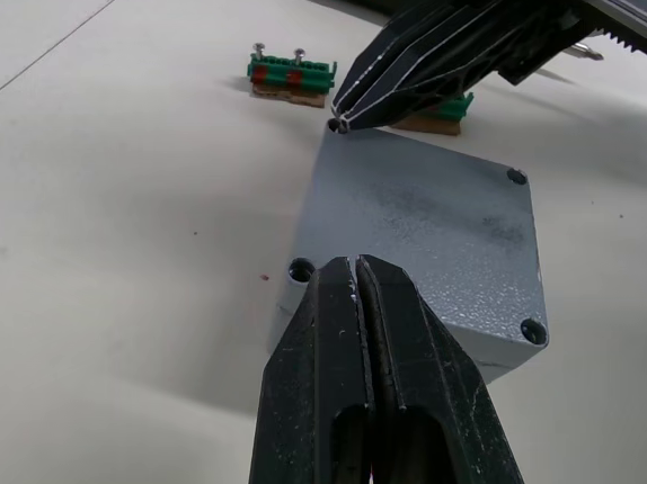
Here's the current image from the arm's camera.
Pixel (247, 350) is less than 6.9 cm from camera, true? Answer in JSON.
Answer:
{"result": false}
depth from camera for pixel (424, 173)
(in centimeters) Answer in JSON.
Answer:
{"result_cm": 13.9}
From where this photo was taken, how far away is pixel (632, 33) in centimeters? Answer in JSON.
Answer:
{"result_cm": 13.4}
